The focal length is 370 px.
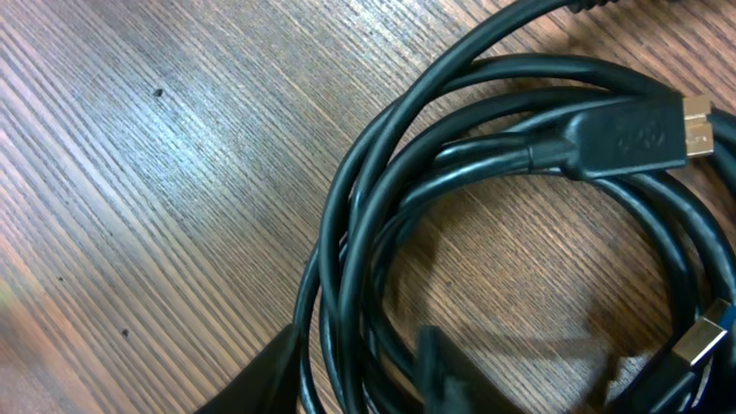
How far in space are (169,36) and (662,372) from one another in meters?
0.178

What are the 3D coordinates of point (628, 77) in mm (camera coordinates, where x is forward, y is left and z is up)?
(82, -59, 29)

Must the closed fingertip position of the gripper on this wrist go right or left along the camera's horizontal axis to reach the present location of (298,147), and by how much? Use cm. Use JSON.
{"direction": "left", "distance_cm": 2.2}

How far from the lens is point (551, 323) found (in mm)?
111

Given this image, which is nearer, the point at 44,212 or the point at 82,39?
the point at 82,39

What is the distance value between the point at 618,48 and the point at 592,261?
56 mm

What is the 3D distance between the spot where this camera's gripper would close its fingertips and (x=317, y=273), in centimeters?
2.4

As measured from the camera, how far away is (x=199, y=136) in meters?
0.138

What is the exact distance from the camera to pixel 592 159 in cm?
7.6

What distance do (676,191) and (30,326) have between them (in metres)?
0.279

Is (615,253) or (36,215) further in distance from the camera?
(36,215)

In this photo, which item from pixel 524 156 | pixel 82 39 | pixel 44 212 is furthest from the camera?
pixel 44 212

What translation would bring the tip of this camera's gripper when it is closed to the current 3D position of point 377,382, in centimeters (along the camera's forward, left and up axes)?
(1.1, -0.4, -1.5)

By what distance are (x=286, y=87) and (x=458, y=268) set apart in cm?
8.0

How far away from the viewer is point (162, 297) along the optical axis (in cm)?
16.0

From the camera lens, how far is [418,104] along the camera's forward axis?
0.086 meters

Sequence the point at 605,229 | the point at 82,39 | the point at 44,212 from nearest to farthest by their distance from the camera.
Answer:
the point at 605,229
the point at 82,39
the point at 44,212

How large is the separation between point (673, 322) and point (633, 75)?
0.215 feet

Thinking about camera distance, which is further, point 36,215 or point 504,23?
point 36,215

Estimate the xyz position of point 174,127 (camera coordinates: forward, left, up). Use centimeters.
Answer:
(14.0, 7.2, 3.0)

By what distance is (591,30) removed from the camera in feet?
0.308

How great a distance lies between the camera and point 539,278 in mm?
109

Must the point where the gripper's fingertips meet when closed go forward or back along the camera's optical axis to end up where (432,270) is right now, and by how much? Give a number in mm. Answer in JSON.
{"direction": "forward", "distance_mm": 24}

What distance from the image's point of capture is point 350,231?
0.306 ft

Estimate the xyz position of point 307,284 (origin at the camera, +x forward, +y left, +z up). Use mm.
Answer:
(107, 16, -23)

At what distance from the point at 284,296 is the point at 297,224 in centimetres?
2.9

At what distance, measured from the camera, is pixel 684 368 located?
82mm
